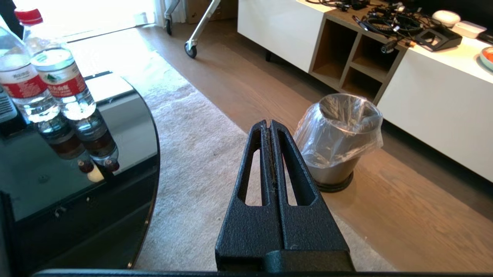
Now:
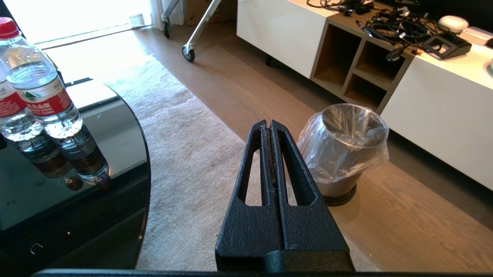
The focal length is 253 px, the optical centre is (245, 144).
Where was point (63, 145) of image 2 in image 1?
[78, 127]
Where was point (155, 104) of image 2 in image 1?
[159, 97]
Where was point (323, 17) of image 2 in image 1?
[321, 13]
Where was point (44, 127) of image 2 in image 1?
[61, 109]
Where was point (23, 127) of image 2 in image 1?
[43, 108]
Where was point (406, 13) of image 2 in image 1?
[401, 8]
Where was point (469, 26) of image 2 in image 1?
[461, 20]
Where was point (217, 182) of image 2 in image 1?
[219, 170]
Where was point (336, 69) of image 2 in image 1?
[334, 64]
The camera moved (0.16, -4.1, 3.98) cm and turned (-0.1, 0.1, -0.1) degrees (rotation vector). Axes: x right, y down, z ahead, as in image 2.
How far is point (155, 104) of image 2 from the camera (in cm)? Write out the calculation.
In image 1: (159, 97)
Lens distortion: small
Without the rotation = (159, 97) rotated by (0.1, -0.1, 0.1) degrees = (159, 96)
Shift in y = 96 − 104 = -8 px, too small to triangulate
Depth by eye ≈ 122.6 cm
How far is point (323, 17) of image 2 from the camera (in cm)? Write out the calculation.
In image 1: (321, 13)
Lens distortion: small
Without the rotation = (321, 13) rotated by (0.1, -0.1, 0.1) degrees = (321, 13)
Shift in y = 13 − 17 = -4 px, too small to triangulate
Depth by eye ≈ 104.9 cm
